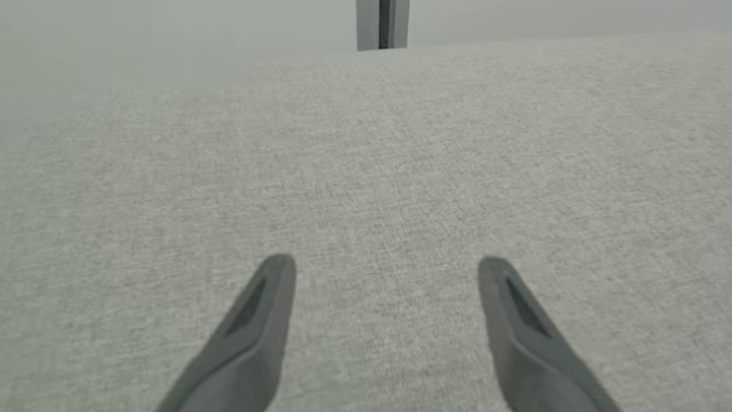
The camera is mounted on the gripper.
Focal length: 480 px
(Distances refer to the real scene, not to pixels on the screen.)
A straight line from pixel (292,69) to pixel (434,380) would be 232 mm long.
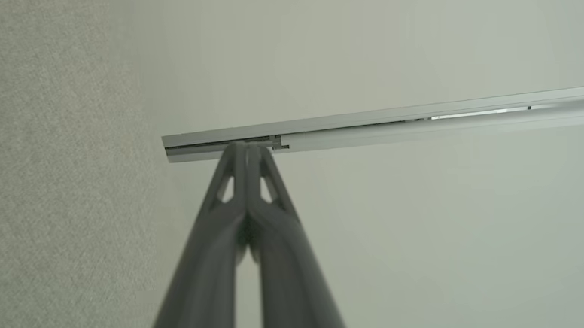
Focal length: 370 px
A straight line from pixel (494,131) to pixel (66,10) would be 771 mm long.
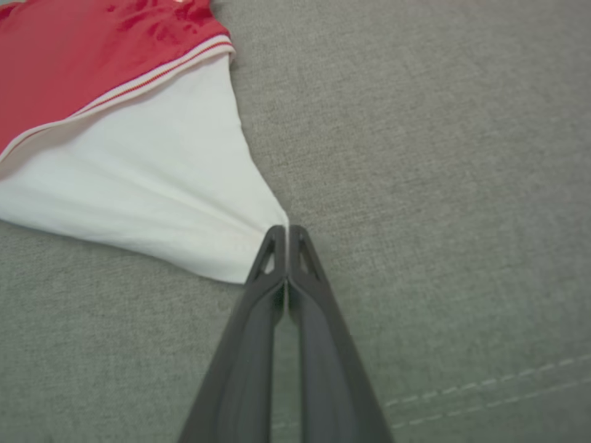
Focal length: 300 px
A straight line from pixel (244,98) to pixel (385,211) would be 87 mm long.
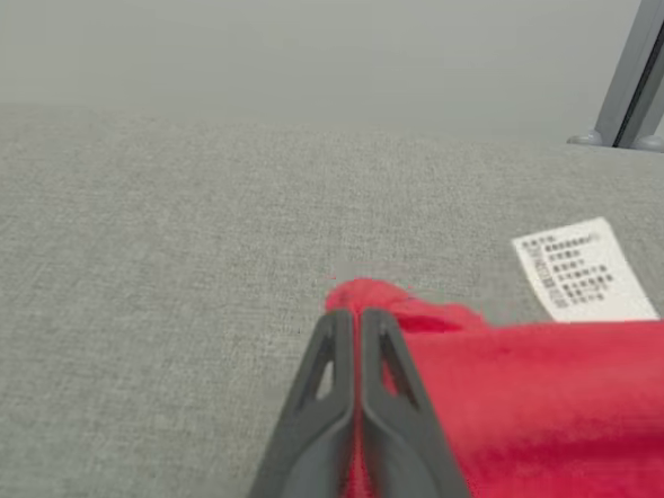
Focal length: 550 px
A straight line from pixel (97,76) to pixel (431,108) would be 368 mm long.
